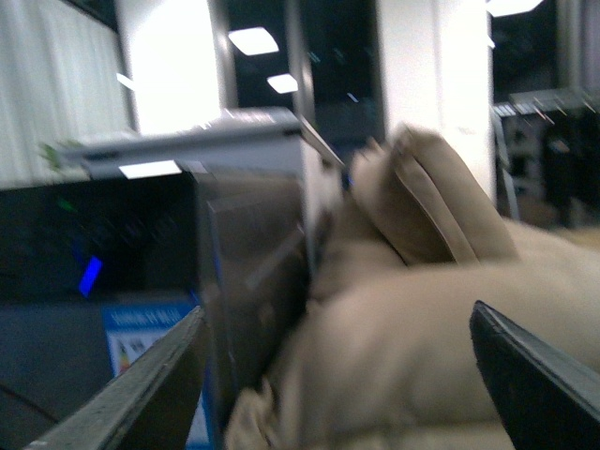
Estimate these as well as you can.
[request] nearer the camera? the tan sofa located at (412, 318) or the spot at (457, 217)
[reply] The tan sofa located at (412, 318).
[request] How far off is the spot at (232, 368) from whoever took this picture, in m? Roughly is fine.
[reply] 0.29 m.
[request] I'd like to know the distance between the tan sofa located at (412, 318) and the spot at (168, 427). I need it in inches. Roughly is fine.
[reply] 10 in.
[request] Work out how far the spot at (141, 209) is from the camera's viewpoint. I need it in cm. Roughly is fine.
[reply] 28 cm.
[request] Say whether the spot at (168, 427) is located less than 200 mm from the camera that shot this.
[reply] Yes.
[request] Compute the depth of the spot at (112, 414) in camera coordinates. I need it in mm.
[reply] 63 mm.
